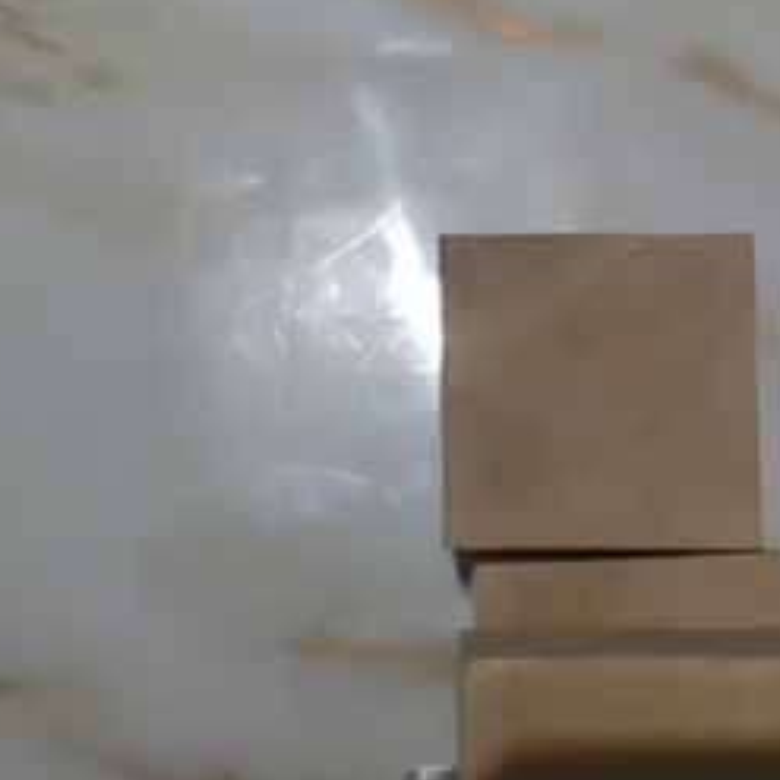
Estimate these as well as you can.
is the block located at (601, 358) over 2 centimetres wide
yes
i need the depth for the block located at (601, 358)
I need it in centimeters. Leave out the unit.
25.9
